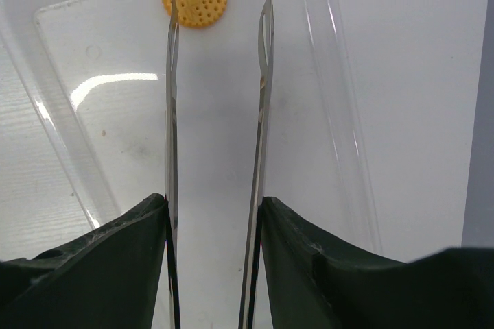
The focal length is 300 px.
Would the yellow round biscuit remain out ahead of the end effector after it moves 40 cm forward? No.
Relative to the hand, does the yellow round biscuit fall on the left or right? Confirmed: left.
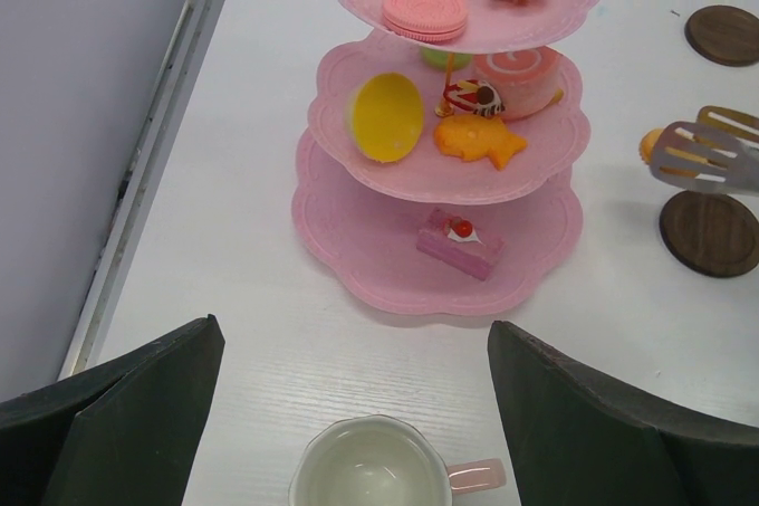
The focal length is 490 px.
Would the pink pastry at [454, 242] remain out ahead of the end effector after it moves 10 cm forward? Yes.
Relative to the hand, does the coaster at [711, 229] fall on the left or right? Confirmed: right.
